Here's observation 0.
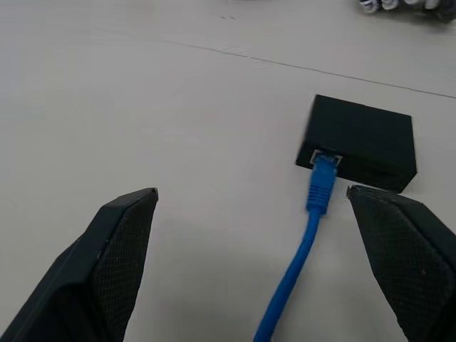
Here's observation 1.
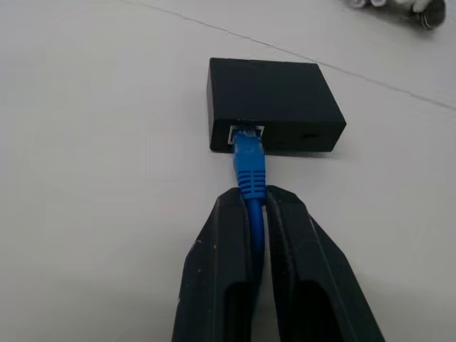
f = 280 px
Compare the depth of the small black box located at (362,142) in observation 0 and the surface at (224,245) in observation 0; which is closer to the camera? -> The surface at (224,245) in observation 0.
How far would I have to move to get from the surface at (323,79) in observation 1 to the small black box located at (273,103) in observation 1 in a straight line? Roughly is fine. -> Approx. 3 cm.
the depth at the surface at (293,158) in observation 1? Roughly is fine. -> Approx. 13 cm.
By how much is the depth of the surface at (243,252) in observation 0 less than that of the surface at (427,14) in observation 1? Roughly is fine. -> 9 cm.
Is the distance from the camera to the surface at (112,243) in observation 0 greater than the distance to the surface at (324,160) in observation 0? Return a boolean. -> False
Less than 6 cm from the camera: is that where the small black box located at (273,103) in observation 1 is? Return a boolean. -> False
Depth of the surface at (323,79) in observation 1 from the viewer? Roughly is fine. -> Approx. 13 cm.
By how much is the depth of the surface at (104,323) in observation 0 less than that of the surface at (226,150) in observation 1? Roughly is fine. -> 6 cm.
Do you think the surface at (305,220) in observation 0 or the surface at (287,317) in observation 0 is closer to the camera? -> The surface at (287,317) in observation 0.
